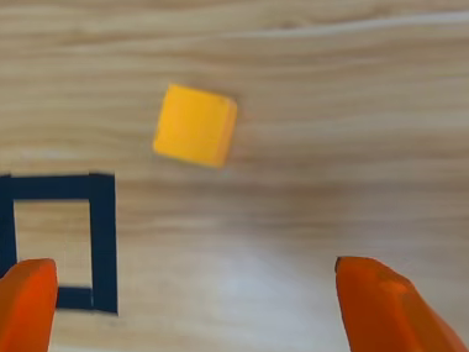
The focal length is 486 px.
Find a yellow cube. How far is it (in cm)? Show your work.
Pixel: (195, 125)
Opposite edges: (188, 161), (203, 92)
Size in pixels = √((203 − 188)² + (161 − 92)²) = 71 px
Physical size ≈ 4.0 cm
Depth = focal length × physical size / size in pixels = 486 × 4.0 / 71 = 27.4 cm
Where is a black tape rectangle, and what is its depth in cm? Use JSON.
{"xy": [101, 237], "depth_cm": 34.8}
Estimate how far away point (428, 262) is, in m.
0.294
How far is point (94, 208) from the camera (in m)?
0.346
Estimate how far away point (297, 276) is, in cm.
31.6
